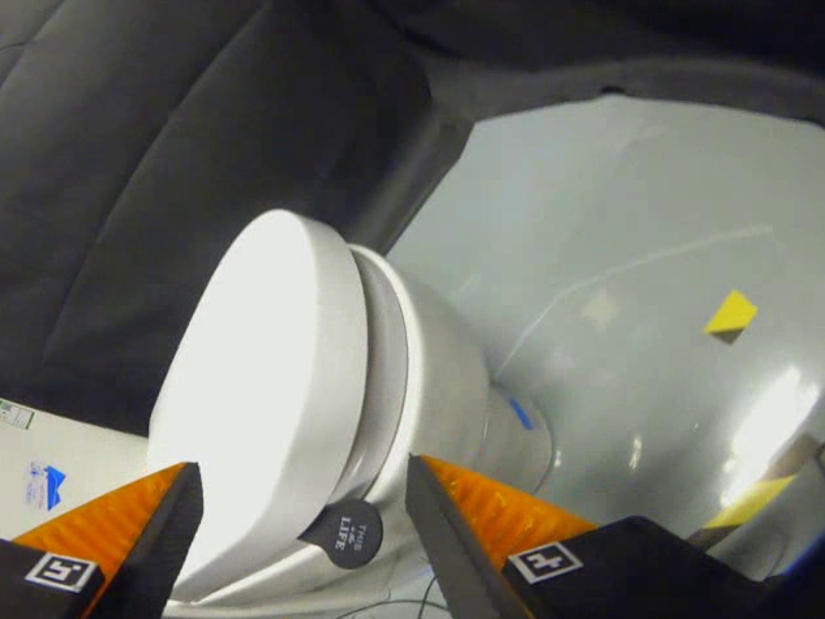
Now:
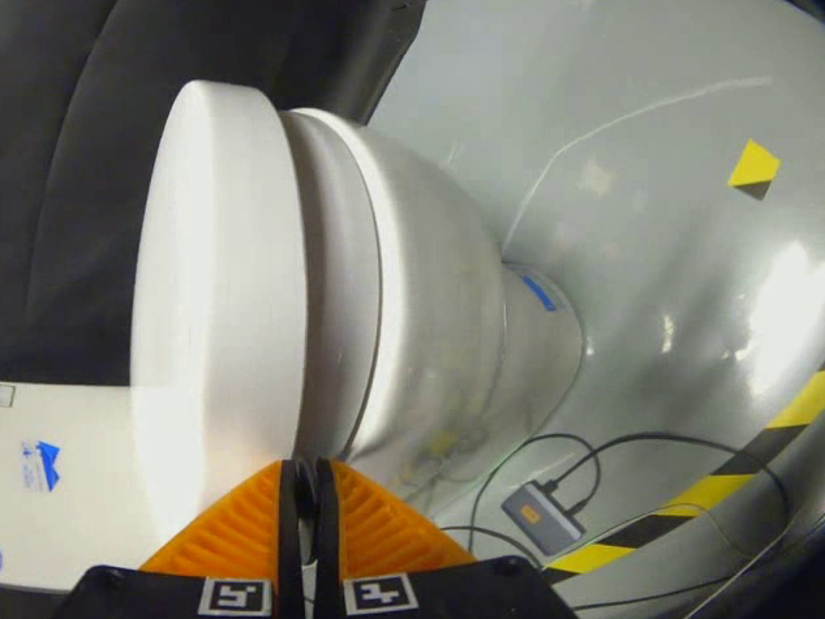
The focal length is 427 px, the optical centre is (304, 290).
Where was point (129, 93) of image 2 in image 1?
[195, 169]
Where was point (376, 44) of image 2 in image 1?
[421, 160]
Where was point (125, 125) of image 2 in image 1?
[184, 198]
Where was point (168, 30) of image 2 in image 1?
[241, 114]
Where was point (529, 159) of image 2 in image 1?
[535, 290]
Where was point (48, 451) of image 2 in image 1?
[55, 475]
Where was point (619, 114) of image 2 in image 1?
[621, 256]
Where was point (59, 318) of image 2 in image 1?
[75, 358]
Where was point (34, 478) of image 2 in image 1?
[36, 496]
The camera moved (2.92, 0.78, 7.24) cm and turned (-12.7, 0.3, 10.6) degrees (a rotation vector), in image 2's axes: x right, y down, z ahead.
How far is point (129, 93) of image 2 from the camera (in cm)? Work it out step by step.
Match in image 1: (195, 169)
Lens distortion: too large to triangulate
Estimated depth ≈ 61.4 cm
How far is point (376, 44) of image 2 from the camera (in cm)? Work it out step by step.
Match in image 1: (421, 160)
Lens distortion: too large to triangulate
Estimated depth ≈ 71.8 cm
